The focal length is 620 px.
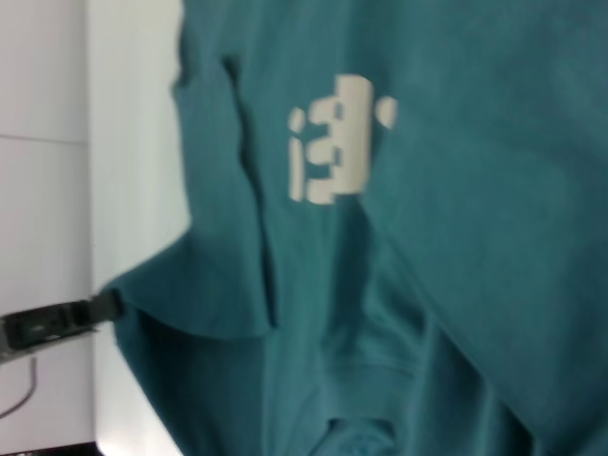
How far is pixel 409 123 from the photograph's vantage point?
0.799ft

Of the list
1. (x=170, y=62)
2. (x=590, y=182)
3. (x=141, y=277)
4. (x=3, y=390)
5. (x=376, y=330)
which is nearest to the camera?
(x=590, y=182)

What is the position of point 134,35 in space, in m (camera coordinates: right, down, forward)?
(-0.169, -0.193, 0.632)

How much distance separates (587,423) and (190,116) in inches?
13.59

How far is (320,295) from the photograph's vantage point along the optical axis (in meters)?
0.319

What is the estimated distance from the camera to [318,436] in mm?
341

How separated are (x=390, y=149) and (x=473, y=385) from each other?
0.097 m

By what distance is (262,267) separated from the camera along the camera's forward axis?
1.294 feet

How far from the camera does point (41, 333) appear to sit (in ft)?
1.326

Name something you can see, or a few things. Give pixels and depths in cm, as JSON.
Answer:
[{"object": "shirt", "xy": [429, 242], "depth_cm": 24.5}]

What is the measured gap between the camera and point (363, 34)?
0.292 meters

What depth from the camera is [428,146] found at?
238 mm

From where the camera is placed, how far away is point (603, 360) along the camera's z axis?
196 mm

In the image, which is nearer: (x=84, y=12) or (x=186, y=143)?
(x=186, y=143)

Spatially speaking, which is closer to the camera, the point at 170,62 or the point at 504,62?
the point at 504,62

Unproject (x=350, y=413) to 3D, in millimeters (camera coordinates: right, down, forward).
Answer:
(22, 90, 305)

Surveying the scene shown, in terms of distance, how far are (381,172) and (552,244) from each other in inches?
3.12

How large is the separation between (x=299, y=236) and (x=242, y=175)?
7.1 cm
